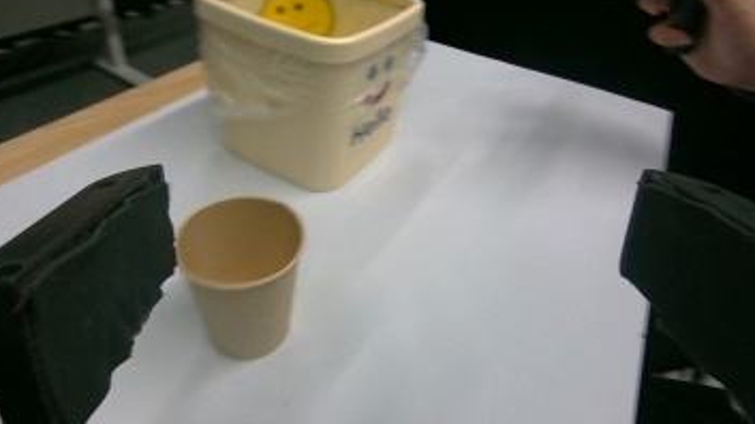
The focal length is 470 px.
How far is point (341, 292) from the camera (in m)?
0.339
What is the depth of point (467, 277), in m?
0.358
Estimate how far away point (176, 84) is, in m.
0.618
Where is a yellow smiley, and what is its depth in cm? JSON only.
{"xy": [298, 5], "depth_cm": 49.3}
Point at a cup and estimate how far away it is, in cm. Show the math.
Pixel: (240, 236)
Opposite edges: (239, 198), (239, 358)
Size in the image = 358 - 198 = 160 px
Actual size ~ 9.9 cm
Depth = focal length * actual size / size in the image = 470 * 9.9 / 160 = 29.1 cm
